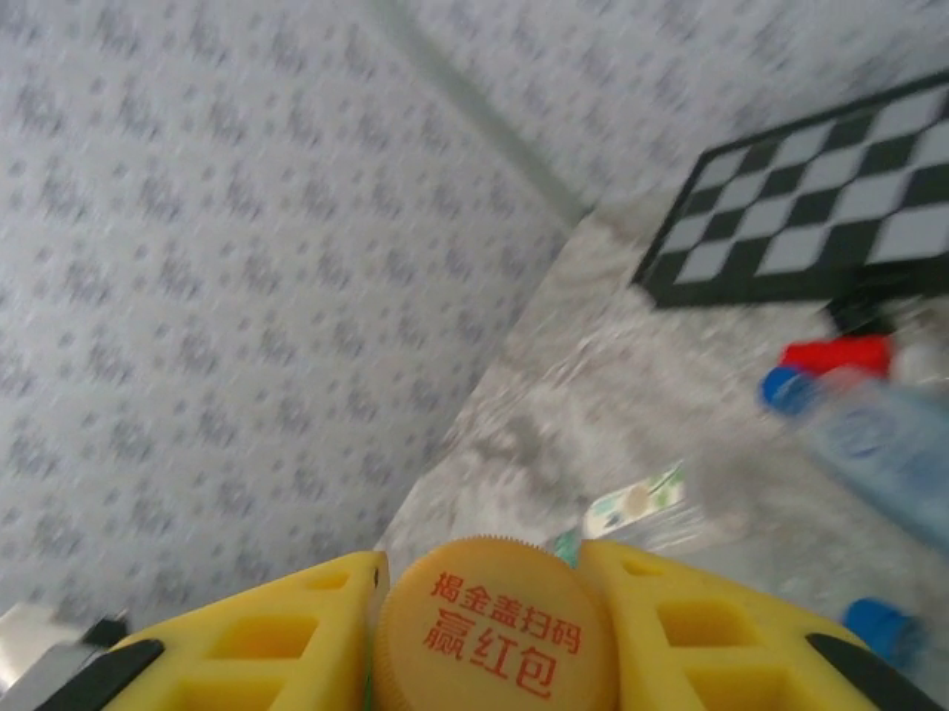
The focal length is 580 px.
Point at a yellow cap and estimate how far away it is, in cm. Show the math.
Pixel: (498, 630)
Opposite edges: (380, 623), (607, 623)
Size in the image = 607 - 380 = 227 px
Real size ~ 2.7 cm
Depth = focal length * real size / size in the image = 580 * 2.7 / 227 = 6.9 cm
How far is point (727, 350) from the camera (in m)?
0.47
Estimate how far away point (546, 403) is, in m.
0.61
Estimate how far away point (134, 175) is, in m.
0.61
